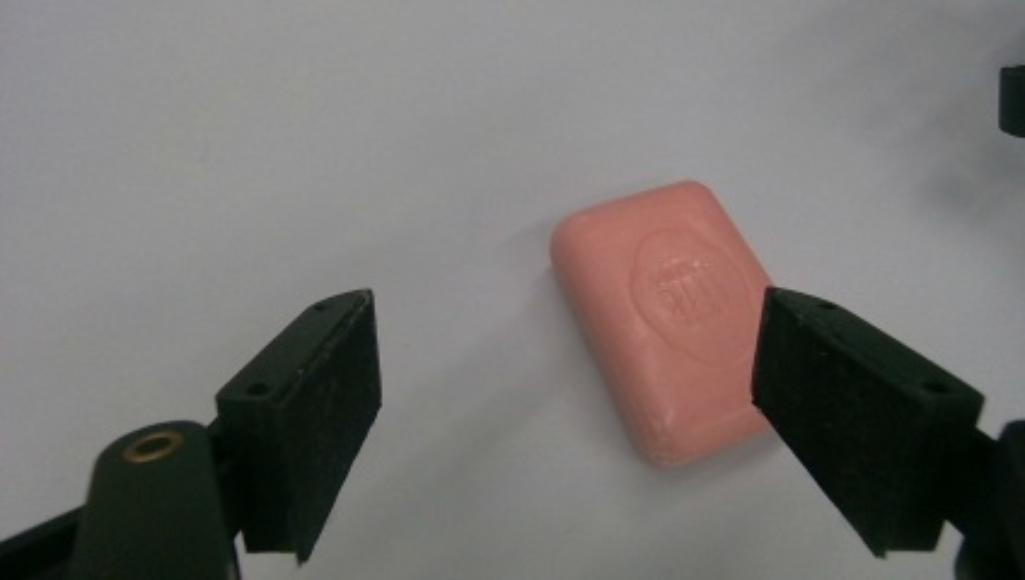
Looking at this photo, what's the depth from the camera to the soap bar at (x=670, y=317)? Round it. Around 14 cm.
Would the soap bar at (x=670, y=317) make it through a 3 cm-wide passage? No.
